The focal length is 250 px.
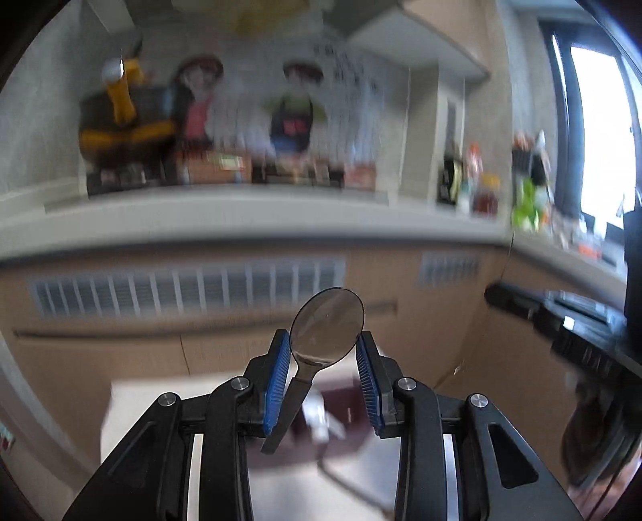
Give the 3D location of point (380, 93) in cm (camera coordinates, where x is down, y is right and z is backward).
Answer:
(-76.5, 25.2, -84.2)

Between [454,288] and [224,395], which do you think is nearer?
[224,395]

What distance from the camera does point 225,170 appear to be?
2.478ft

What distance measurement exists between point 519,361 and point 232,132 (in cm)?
120.9

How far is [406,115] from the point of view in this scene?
0.928 metres

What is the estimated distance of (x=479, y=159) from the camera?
77.0 cm

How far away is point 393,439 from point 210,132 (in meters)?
0.958

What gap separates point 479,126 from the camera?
2.542ft

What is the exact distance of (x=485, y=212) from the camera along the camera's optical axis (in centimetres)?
77.4

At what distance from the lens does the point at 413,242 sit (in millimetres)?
463

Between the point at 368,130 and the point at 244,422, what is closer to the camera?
the point at 244,422

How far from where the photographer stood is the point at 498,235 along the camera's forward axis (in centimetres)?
56.2

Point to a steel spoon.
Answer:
(327, 327)

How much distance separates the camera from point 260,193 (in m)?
0.300

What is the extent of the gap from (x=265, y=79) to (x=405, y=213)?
2.391 feet

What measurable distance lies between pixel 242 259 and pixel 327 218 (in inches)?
5.28

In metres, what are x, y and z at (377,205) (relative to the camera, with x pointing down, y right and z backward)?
(-0.101, 0.087, -0.369)

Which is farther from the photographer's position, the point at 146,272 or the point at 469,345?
the point at 469,345
